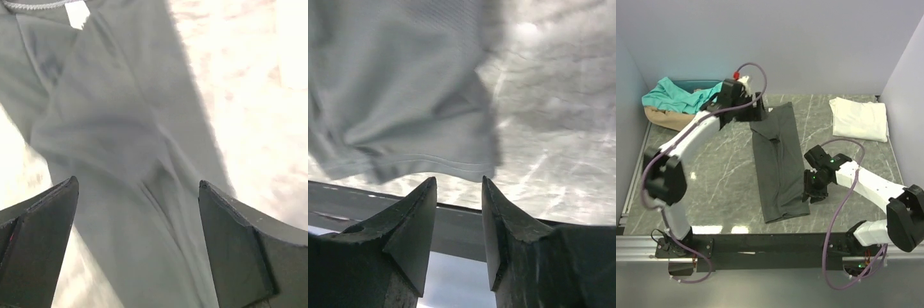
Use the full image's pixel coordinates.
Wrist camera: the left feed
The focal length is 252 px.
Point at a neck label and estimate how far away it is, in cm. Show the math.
Location: (76, 13)
Edge pixels: (69, 18), (89, 12)
Apparent size = √((89 − 69)² + (18 − 12)²) = 21 px
True size ≈ 2.4 cm
Distance = focal length × true size ÷ apparent size = 252 × 2.4 ÷ 21 = 28.8 cm
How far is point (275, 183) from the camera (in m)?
0.401
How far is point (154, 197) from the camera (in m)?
0.322
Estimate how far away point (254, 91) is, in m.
0.372
